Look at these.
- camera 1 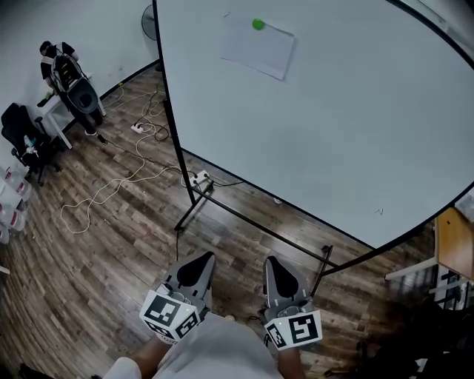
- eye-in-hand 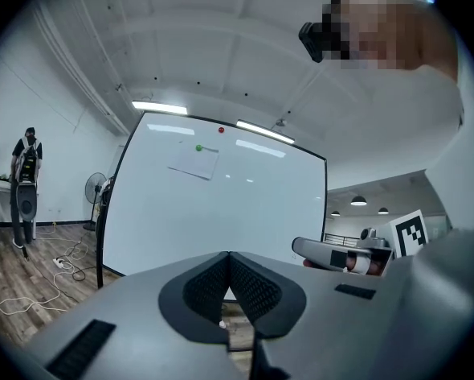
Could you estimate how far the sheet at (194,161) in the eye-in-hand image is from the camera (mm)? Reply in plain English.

The photo places the sheet at (194,161) in the eye-in-hand image at a depth of 535 mm.

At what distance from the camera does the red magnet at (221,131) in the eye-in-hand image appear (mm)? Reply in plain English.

The red magnet at (221,131) in the eye-in-hand image has a depth from the camera of 585 mm.

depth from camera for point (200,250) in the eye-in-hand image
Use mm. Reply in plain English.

Point (200,250) in the eye-in-hand image appears at a camera distance of 477 mm.

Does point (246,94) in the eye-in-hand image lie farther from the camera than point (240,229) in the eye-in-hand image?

yes

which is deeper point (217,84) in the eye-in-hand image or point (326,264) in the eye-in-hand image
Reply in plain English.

Seen from the camera, of point (217,84) in the eye-in-hand image and point (326,264) in the eye-in-hand image the further one is point (217,84) in the eye-in-hand image.

